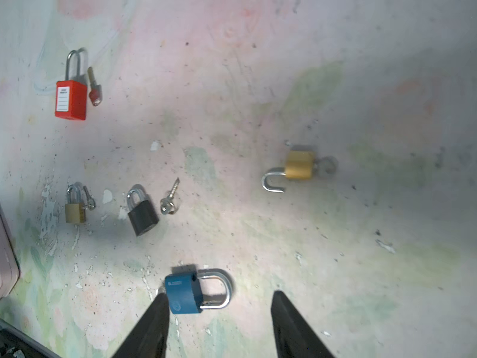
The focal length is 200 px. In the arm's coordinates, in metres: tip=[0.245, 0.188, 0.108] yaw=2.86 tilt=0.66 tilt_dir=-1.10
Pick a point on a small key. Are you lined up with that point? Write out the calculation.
Small key: pixel (96, 88)
Where the gripper would land if it went straight down: (266, 247)
Gap right in the image ~ -0.225 m
Gap up in the image ~ 0.175 m
Image right, in the arm's axes = (cos(yaw), sin(yaw)) = (cos(2.86), sin(2.86)) = (-0.961, 0.278)
Image up, in the arm's axes = (-sin(yaw), cos(yaw)) = (-0.278, -0.961)
Move = gap right * image right + gap up * image up = -0.225 * (-0.961, 0.278) + 0.175 * (-0.278, -0.961) = (0.168, -0.231) m
New position = tip + move = (0.245, 0.188) + (0.168, -0.231) = (0.413, -0.043) m
Distance to move = sqrt(0.168**2 + (-0.231)**2) = 0.286 m
Lined up (within 0.02 m)? 0.286 >= 0.02, so no
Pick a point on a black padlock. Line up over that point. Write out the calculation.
Black padlock: pixel (144, 218)
Where the gripper would land if it went straight down: (266, 247)
Gap right in the image ~ -0.133 m
Gap up in the image ~ 0.019 m
Image right, in the arm's axes = (cos(yaw), sin(yaw)) = (cos(2.86), sin(2.86)) = (-0.961, 0.278)
Image up, in the arm's axes = (-sin(yaw), cos(yaw)) = (-0.278, -0.961)
Move = gap right * image right + gap up * image up = -0.133 * (-0.961, 0.278) + 0.019 * (-0.278, -0.961) = (0.123, -0.055) m
New position = tip + move = (0.245, 0.188) + (0.123, -0.055) = (0.368, 0.133) m
Distance to move = sqrt(0.123**2 + (-0.055)**2) = 0.135 m
Already lined up (within 0.02 m)? 0.135 >= 0.02, so no
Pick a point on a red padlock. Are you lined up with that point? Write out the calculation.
Red padlock: pixel (72, 91)
Where the gripper would land if it went straight down: (266, 247)
Gap right in the image ~ -0.248 m
Gap up in the image ~ 0.171 m
Image right, in the arm's axes = (cos(yaw), sin(yaw)) = (cos(2.86), sin(2.86)) = (-0.961, 0.278)
Image up, in the arm's axes = (-sin(yaw), cos(yaw)) = (-0.278, -0.961)
Move = gap right * image right + gap up * image up = -0.248 * (-0.961, 0.278) + 0.171 * (-0.278, -0.961) = (0.191, -0.233) m
New position = tip + move = (0.245, 0.188) + (0.191, -0.233) = (0.436, -0.045) m
Distance to move = sqrt(0.191**2 + (-0.233)**2) = 0.301 m
Lined up (within 0.02 m)? 0.301 >= 0.02, so no
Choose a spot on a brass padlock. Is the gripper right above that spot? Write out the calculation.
Brass padlock: pixel (74, 206)
Where the gripper would land if it went straight down: (266, 247)
Gap right in the image ~ -0.269 m
Gap up in the image ~ 0.025 m
Image right, in the arm's axes = (cos(yaw), sin(yaw)) = (cos(2.86), sin(2.86)) = (-0.961, 0.278)
Image up, in the arm's axes = (-sin(yaw), cos(yaw)) = (-0.278, -0.961)
Move = gap right * image right + gap up * image up = -0.269 * (-0.961, 0.278) + 0.025 * (-0.278, -0.961) = (0.252, -0.099) m
New position = tip + move = (0.245, 0.188) + (0.252, -0.099) = (0.497, 0.089) m
Distance to move = sqrt(0.252**2 + (-0.099)**2) = 0.271 m
Lined up (within 0.02 m)? 0.271 >= 0.02, so no
